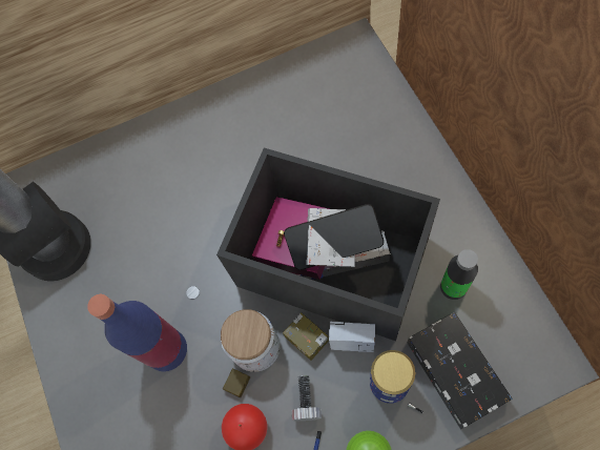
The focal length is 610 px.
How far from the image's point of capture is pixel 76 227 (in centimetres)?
114.7

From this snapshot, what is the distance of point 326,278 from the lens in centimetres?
109.9

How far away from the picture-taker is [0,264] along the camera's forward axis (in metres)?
1.98

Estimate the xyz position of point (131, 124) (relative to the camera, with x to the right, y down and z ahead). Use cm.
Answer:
(-34.5, -20.6, 126.6)

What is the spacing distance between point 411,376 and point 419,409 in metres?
0.12

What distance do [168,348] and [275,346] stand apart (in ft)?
0.57

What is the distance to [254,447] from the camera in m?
0.96

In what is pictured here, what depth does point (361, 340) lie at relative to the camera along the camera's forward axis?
3.185 feet

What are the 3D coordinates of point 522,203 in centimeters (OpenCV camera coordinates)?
(44.3, -4.3, 121.4)

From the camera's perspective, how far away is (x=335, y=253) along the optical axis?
1.00 m

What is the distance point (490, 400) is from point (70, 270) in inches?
30.22

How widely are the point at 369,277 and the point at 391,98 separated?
1.247ft

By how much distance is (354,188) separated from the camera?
1013 mm

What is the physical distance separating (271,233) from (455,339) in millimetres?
355

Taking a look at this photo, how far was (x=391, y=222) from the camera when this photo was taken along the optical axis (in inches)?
42.64

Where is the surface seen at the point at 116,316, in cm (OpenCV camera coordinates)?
(-24.8, 12.4, 82.6)

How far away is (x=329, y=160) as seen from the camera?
1.19 m
